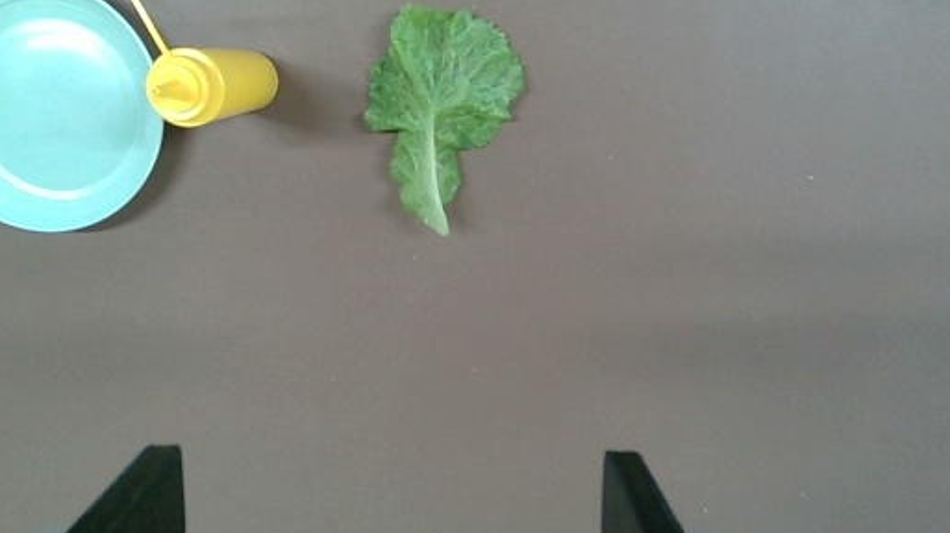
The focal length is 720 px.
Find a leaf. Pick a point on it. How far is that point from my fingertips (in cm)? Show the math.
Where the fingertips would meet: at (400, 467), depth ≈ 16.4 cm
Leaf: at (449, 78), depth ≈ 55.0 cm
Forward = object depth − fingertip depth = 55.0 − 16.4 = 38.6 cm
Right of the fingertips ≈ 1.2 cm
Down from the fingertips ≈ -15.8 cm
Straight-line distance = √(forward² + right² + down²) = √(38.6² + 1.2² + (-15.8)²) = 41.7 cm
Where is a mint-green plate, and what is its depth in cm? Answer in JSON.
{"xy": [37, 121], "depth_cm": 57.3}
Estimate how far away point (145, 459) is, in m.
0.14
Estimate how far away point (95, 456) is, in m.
0.63
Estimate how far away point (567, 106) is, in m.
0.56
